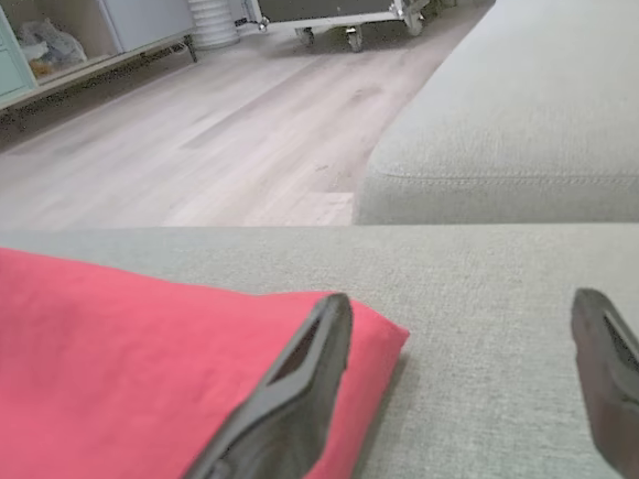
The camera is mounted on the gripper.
From the camera's point of view, is the garment near [76, 385] or point [199, 154] farther away?
Answer:
point [199, 154]
Need depth of point [479, 206] from the camera. [m]
Answer:
0.50 m
Is point [107, 18] more than 1.1 m from where the picture was taken?
Answer:
yes
Estimate the camera's range to point [154, 104]. [m]
Answer:
2.46 m
Let me know the depth of point [51, 77]. [m]
Answer:
2.44 m
Point [446, 26] further away than point [363, 461]?
Answer:
yes
